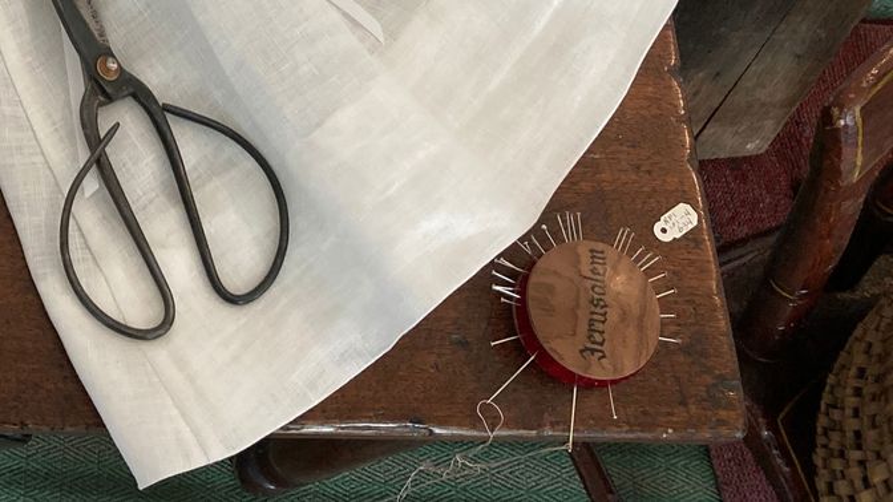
Input: Grasp planning: width of the round pin cushion at <588, 314>?
Output: approximately 5.4 cm
Input: real length of the scissor handle loop at <136, 239>?
Output: approximately 7.7 cm
Input: Give the depth of the straight pin at <572, 418> relative to the camera.
Output: approximately 61.2 cm
Input: Camera-to-red pin cushion base at <541, 349> range?
Output: approximately 60.2 cm
Input: Find the depth of the scissor handle loop at <136, 239>.
Output: approximately 59.7 cm
